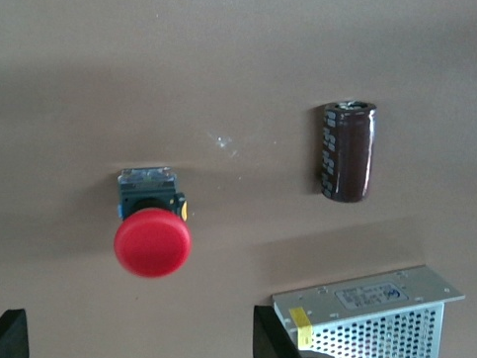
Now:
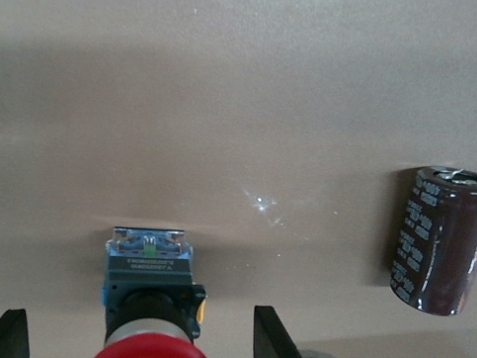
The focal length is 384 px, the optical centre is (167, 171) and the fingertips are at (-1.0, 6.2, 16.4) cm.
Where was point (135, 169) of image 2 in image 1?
[132, 127]
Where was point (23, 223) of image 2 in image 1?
[59, 173]
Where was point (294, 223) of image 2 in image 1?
[247, 153]
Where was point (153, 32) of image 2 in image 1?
[132, 33]
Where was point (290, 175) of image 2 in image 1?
[238, 119]
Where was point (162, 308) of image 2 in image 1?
[157, 204]
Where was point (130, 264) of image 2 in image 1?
[135, 186]
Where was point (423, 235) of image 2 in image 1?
[332, 149]
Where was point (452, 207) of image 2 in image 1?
[345, 125]
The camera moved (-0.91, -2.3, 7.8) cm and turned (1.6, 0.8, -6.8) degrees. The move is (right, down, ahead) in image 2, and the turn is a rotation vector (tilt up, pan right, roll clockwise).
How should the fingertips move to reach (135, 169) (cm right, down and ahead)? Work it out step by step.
In image 1: (132, 127)
Lens distortion: small
Without the rotation = (132, 127) rotated by (-1.6, -0.8, 6.8) degrees = (132, 134)
Shift in y = 134 - 169 = -35 px
Pixels from centre = 134 - 171 = -37 px
Depth = (focal length * move down - pixels from centre * move ahead) / shift = (384 * (-2.3) - (-37) * 7.8) / (-35) = (-883.2 - (-288.6)) / (-35) = -594.6 / (-35) = 17.0 cm
Right of the camera = (x - centre x) * depth / focal length = (135 - 167) * 17.0 / 384 = -1.4 cm
Down from the camera = (y - centre y) * depth / focal length = (169 - 171) * 17.0 / 384 = -0.1 cm
Offset = (right, down, depth) - fingertips = (-1.4, -0.1, 17.0) - (-1.0, 6.2, 16.4) = (-0.4, -6.3, 0.6) cm
Between the fingers? no
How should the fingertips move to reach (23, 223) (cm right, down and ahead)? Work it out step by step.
In image 1: (59, 173)
Lens distortion: small
Without the rotation = (59, 173) rotated by (-1.6, -0.8, 6.8) degrees = (53, 171)
Shift in y = 171 - 223 = -52 px
Pixels from centre = 171 - 171 = 0 px
Depth = (focal length * move down - pixels from centre * move ahead) / shift = (384 * (-2.3) - 0 * 7.8) / (-52) = (-883.2 - 0) / (-52) = -883.2 / (-52) = 17.0 cm
Right of the camera = (x - centre x) * depth / focal length = (23 - 167) * 17.0 / 384 = -6.4 cm
Down from the camera = (y - centre y) * depth / focal length = (223 - 171) * 17.0 / 384 = 2.3 cm
Offset = (right, down, depth) - fingertips = (-6.4, 2.3, 17.0) - (-1.0, 6.2, 16.4) = (-5.4, -3.9, 0.6) cm
Between the fingers? no
